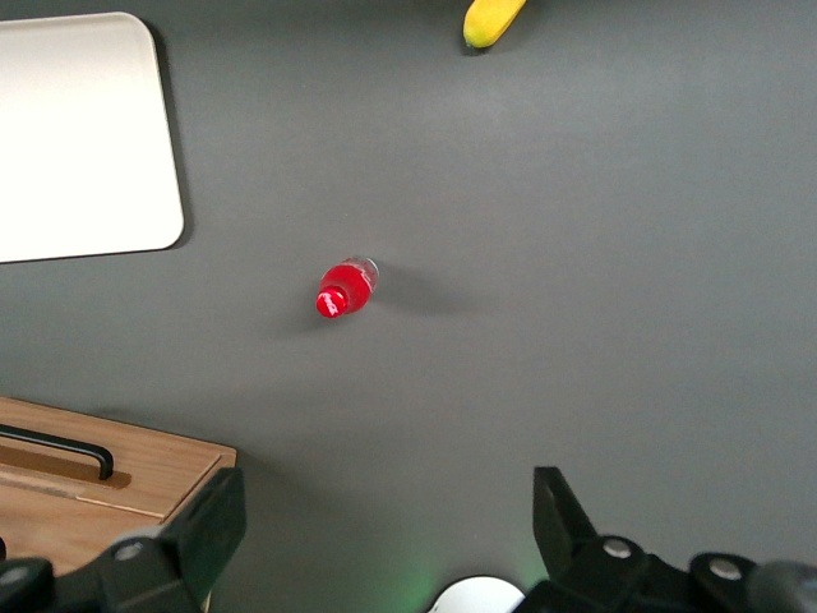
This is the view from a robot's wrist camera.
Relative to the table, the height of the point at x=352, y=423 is 0.00 meters.
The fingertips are 0.46 meters off the table.
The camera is 0.60 meters above the table.
